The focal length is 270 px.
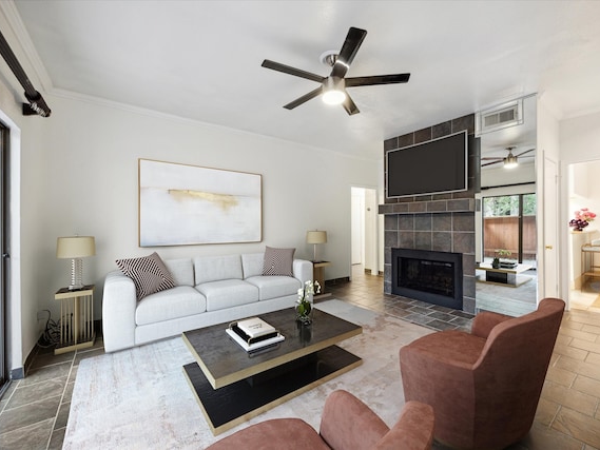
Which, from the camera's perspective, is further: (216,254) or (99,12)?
(216,254)

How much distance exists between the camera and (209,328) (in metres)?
2.51

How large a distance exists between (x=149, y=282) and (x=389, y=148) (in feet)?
14.3

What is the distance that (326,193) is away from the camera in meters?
5.73

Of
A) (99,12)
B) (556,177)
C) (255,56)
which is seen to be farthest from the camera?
(556,177)

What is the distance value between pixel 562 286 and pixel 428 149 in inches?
111

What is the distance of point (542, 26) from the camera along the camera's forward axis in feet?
6.89

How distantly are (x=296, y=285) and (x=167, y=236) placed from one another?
6.51 feet

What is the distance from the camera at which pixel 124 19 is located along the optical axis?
2.13 metres

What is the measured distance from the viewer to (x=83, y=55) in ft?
8.52

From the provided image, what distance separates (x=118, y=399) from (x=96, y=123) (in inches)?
125

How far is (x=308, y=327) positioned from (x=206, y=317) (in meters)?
1.46

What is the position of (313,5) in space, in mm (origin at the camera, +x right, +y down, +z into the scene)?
(101, -1563, 1948)

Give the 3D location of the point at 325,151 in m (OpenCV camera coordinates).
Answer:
(0.54, -1.54, 5.71)

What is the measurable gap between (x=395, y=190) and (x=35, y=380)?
5.04 metres

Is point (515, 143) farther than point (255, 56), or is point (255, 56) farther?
point (515, 143)

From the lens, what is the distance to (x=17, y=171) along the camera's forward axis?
246 centimetres

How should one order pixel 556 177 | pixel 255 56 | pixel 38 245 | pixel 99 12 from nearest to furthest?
1. pixel 99 12
2. pixel 255 56
3. pixel 38 245
4. pixel 556 177

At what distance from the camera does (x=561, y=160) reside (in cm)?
399

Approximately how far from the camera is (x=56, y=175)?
3.31 meters

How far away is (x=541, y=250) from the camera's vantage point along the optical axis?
3.40m

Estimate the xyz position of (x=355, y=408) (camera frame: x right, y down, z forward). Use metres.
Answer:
(0.22, 0.72, 1.07)

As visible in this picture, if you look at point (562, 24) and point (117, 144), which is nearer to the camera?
point (562, 24)
